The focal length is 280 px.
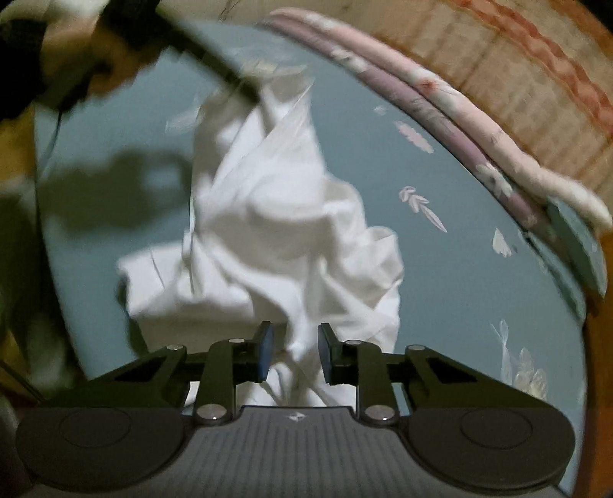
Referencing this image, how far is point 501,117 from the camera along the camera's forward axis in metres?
1.589

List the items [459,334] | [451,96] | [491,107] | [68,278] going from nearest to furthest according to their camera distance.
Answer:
[68,278] < [459,334] < [451,96] < [491,107]

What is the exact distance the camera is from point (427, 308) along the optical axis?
0.317 metres

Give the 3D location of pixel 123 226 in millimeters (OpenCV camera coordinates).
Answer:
(-156, -34, 226)

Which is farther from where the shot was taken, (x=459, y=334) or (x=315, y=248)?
(x=459, y=334)

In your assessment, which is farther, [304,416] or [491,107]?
[491,107]

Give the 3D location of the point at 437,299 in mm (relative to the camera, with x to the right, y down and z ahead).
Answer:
(181, 46, 333)

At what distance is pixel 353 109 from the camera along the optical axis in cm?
64.4

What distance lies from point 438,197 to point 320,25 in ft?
3.690

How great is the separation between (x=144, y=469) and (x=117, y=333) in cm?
17.7

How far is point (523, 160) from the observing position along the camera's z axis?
27.29 inches

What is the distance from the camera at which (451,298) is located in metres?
0.348

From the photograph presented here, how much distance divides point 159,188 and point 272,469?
287mm

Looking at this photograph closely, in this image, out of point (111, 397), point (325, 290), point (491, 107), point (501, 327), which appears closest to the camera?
point (111, 397)

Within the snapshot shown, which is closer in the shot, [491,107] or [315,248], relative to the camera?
[315,248]

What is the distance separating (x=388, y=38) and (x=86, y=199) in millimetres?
2863

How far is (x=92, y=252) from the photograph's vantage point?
0.200 m

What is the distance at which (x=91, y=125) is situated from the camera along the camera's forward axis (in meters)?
0.277

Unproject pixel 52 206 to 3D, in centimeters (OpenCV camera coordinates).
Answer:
(-23.9, -5.7, 20.0)

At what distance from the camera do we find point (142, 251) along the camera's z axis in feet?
0.725

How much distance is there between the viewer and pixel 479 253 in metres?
0.467

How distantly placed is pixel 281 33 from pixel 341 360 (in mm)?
1574

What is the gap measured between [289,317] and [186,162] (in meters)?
0.245
